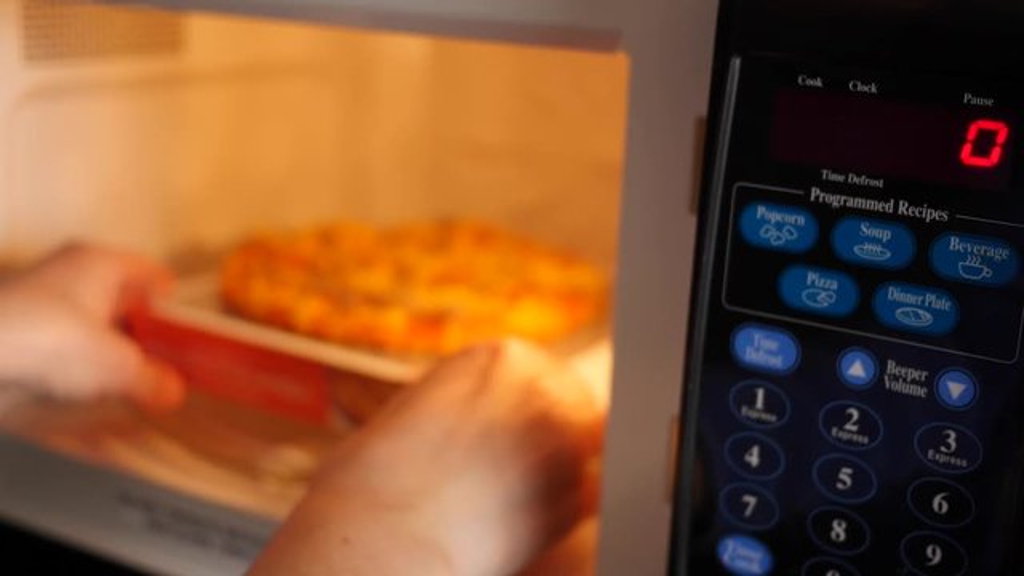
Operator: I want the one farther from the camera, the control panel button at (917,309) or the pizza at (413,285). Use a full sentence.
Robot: Of the control panel button at (917,309) and the pizza at (413,285), the more remote from the camera is the pizza.
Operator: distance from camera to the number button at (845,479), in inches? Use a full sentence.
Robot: The number button at (845,479) lies at roughly 18.6 in from the camera.
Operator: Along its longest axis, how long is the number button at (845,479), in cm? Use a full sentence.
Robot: The span of the number button at (845,479) along its longest direction is 1.7 cm.
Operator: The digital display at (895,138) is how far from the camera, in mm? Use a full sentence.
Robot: From the viewpoint of this photo, the digital display at (895,138) is 455 mm away.
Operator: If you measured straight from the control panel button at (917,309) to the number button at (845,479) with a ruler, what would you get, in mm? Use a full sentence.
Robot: The distance from the control panel button at (917,309) to the number button at (845,479) is 48 mm.
